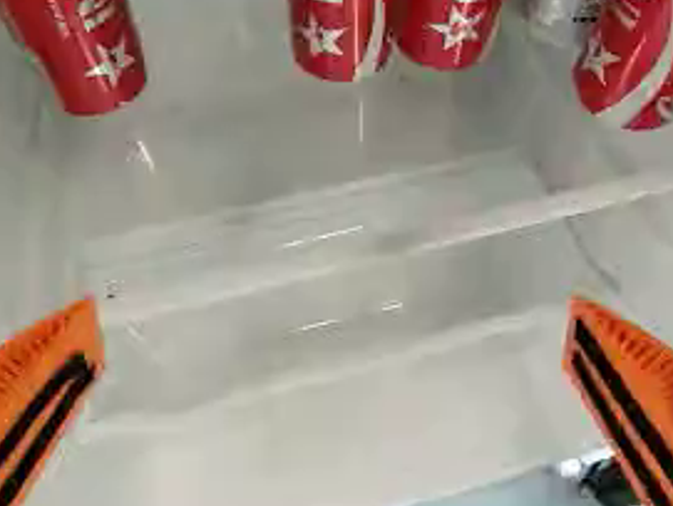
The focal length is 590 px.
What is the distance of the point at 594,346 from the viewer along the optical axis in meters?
0.166

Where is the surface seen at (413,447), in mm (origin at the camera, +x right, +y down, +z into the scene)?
(73, 184, 593)

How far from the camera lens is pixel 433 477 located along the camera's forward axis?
1.910 feet

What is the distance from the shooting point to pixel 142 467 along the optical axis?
21.84 inches

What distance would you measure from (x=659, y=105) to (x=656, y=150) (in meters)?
0.025

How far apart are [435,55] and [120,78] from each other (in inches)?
6.54

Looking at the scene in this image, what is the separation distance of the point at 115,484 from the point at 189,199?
234 millimetres

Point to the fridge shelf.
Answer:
[257,145]

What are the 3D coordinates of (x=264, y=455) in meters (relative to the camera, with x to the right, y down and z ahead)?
(-0.068, 0.188, 0.581)

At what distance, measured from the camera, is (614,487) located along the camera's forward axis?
1.819 feet

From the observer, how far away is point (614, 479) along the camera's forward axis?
55.4 centimetres

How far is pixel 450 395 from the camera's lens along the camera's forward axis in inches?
24.15

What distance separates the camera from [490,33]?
308 millimetres

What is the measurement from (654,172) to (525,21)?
4.49 inches

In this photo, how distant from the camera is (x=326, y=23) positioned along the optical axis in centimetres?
28.1
